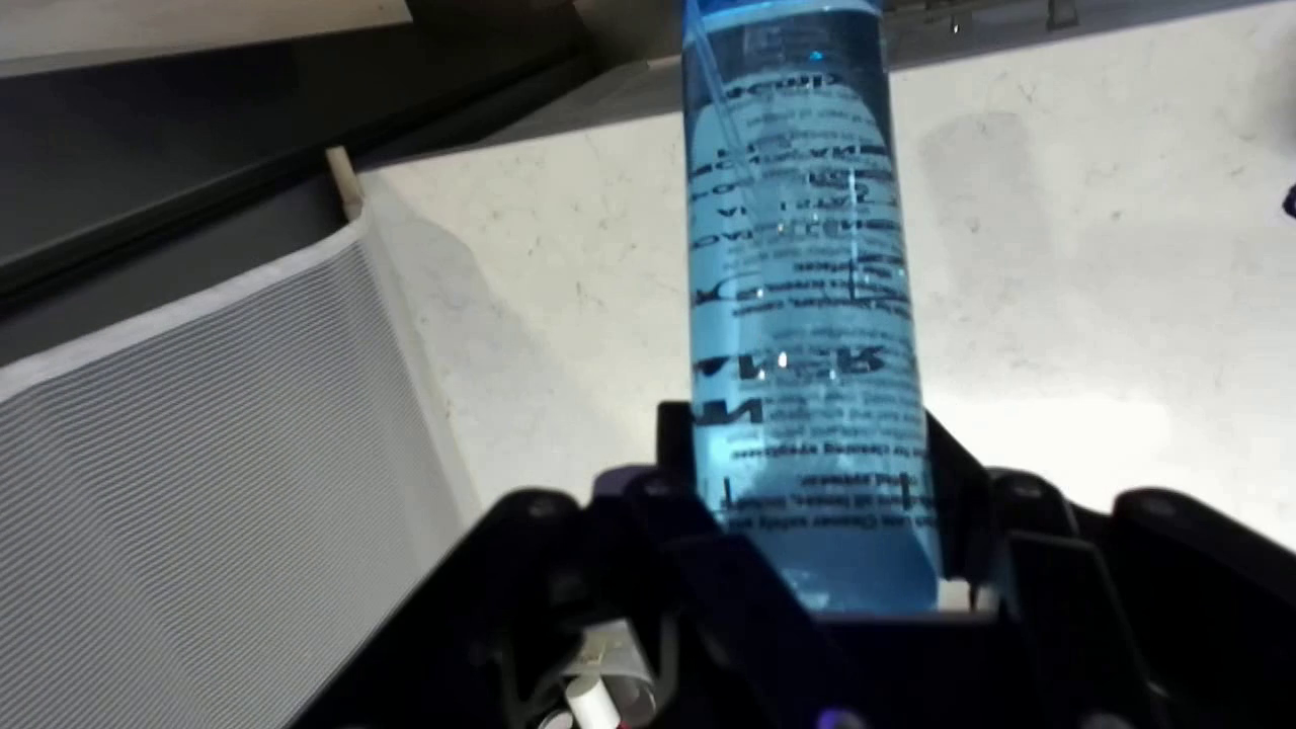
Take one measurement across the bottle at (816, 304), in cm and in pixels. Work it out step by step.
True size ≈ 4.3 cm
Opposite edges: (691, 315), (909, 297)
Size in pixels = √((909 − 691)² + (315 − 297)²) = 219 px
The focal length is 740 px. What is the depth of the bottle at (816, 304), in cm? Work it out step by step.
Depth = focal length × true size / size in pixels = 740 × 4.3 / 219 = 14.5 cm
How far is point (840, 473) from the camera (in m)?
0.132
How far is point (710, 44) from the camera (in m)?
0.155
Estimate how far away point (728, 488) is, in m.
0.137
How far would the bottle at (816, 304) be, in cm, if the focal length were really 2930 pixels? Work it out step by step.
Depth = focal length × true size / size in pixels = 2930 × 4.3 / 219 = 57.5 cm
